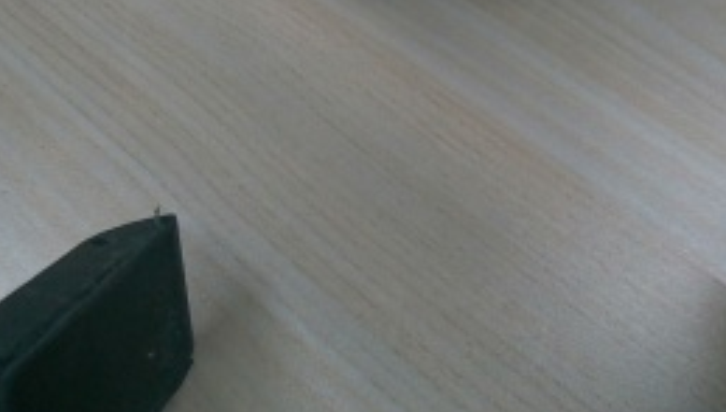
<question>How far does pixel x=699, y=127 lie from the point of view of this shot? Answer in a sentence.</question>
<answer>It's about 4.3 inches away.</answer>
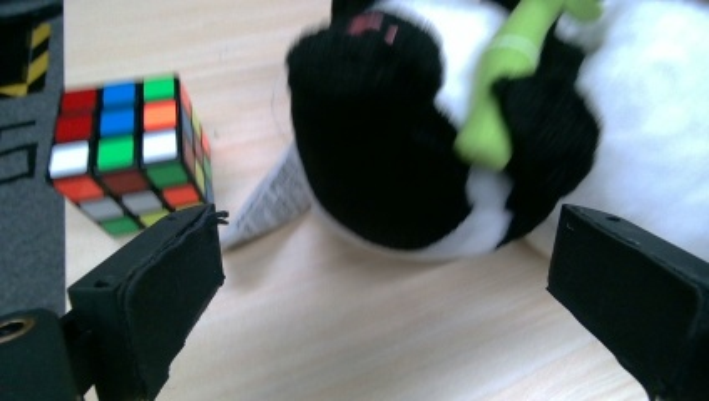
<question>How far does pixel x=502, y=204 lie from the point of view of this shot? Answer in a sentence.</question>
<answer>It's about 5.3 inches away.</answer>
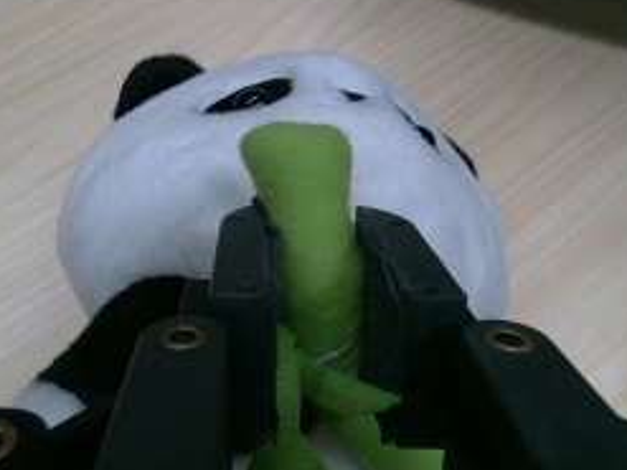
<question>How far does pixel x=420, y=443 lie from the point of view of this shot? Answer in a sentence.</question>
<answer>It's about 3.4 inches away.</answer>
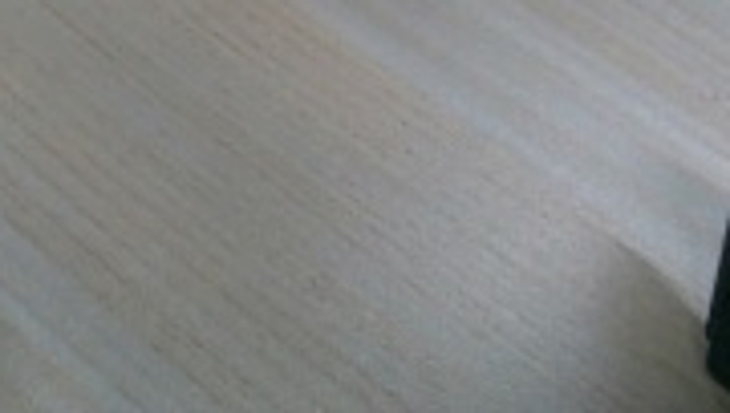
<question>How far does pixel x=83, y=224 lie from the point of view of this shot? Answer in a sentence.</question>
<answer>It's about 3.9 inches away.</answer>
